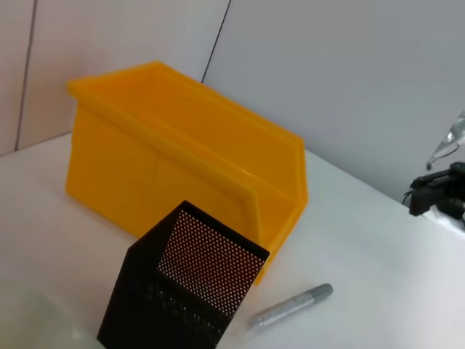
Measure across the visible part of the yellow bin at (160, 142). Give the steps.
Actual span ≈ 16.9 cm
Edges: (136, 236), (215, 92)
Apparent span = √((215 - 136)² + (236 - 92)²) = 164 px
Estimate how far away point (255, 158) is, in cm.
46.1
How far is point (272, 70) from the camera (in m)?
0.749
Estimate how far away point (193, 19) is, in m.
0.653
